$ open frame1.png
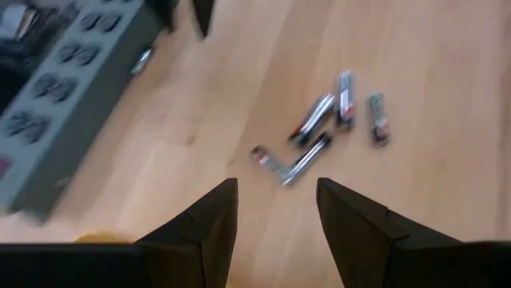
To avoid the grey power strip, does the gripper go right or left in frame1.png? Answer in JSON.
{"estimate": "right"}

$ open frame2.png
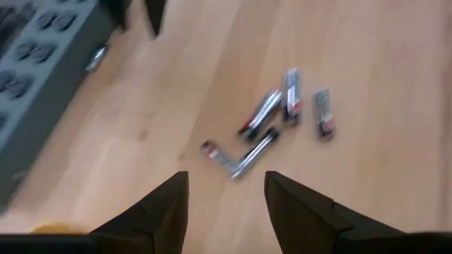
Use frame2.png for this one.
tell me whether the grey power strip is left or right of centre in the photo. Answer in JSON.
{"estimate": "left"}

